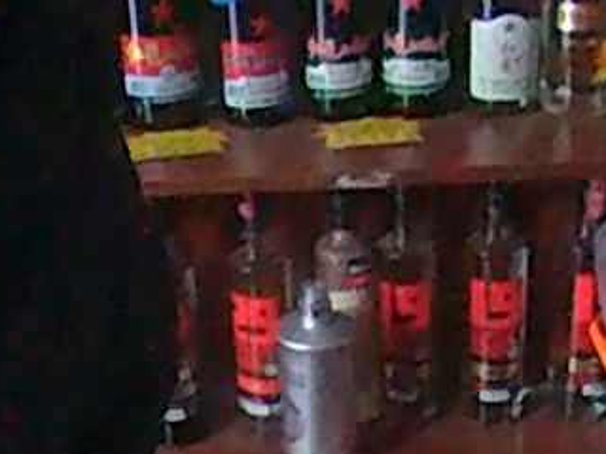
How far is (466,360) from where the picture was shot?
1.194 meters

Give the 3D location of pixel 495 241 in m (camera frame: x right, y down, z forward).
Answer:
(0.189, 0.015, 1.150)

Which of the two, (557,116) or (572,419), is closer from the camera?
(557,116)

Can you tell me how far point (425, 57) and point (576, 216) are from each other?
21.3cm

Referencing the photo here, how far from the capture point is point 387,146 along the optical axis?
106.7cm

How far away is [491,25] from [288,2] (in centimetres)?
18.2

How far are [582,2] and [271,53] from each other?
0.277 meters

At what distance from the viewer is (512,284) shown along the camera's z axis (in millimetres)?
1152

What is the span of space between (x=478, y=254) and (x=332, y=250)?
0.473 feet

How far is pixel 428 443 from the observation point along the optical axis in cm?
121.2

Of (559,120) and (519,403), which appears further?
(519,403)

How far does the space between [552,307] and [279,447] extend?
0.312 m

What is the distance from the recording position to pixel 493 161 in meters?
1.117

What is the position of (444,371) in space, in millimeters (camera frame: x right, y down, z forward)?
(146, 150, 1195)

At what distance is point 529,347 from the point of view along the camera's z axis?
1190 mm

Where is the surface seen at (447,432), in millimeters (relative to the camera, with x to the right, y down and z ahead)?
(153, 216, 1213)

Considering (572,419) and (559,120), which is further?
(572,419)

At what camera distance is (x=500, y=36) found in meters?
1.057

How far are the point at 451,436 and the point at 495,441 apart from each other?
45 millimetres

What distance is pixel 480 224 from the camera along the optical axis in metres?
1.145

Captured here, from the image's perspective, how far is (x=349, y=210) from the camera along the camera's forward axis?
3.741ft
